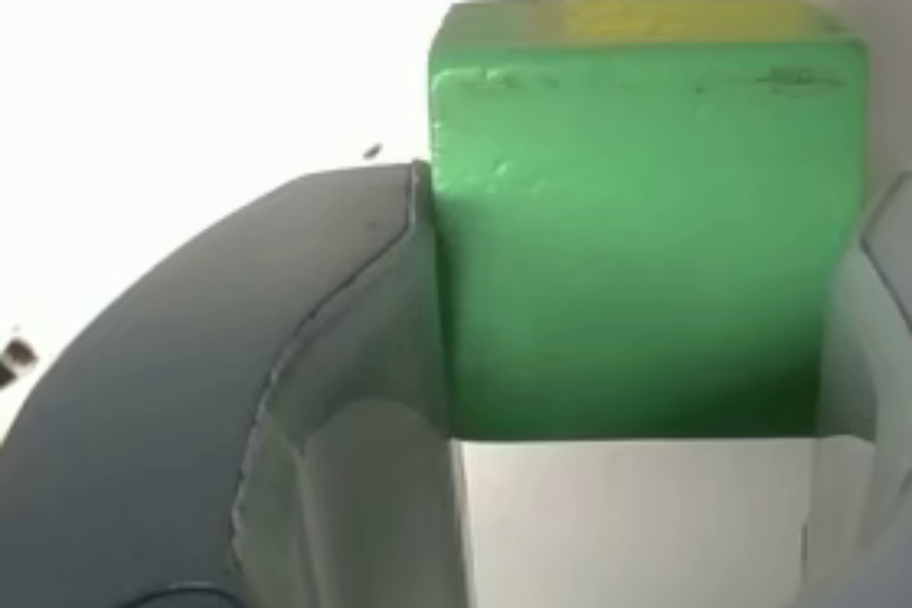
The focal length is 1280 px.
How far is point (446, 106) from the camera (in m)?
0.107
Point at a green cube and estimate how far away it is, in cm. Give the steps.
Position in the image: (645, 158)
Edges: (440, 220), (858, 213)
Size in pixels = sqrt((858 - 440)**2 + (220 - 213)**2) = 418 px
Real size ~ 3.4 cm
Distance = focal length * real size / size in pixels = 1280 * 3.4 / 418 = 10.4 cm
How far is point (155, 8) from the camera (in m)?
0.292
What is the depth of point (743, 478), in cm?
33.2
